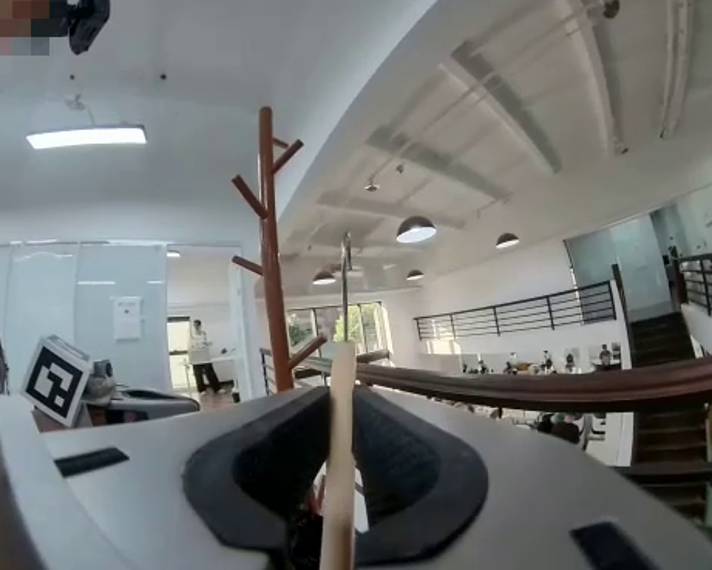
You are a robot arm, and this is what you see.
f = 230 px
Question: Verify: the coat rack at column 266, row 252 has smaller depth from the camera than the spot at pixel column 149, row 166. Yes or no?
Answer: yes

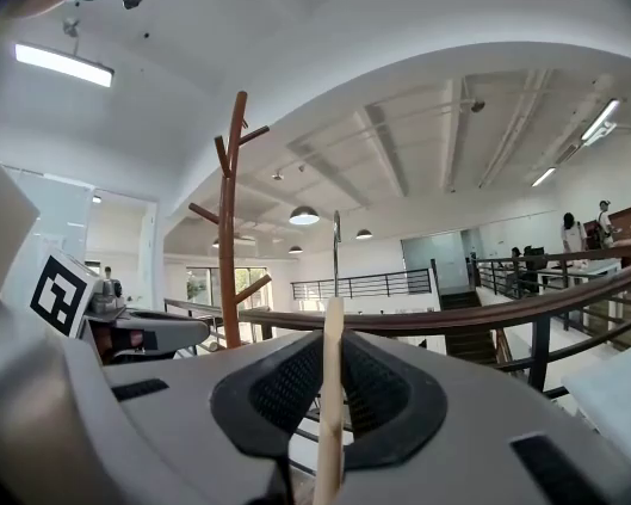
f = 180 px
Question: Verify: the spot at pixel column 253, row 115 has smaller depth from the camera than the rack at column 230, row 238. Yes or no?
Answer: no

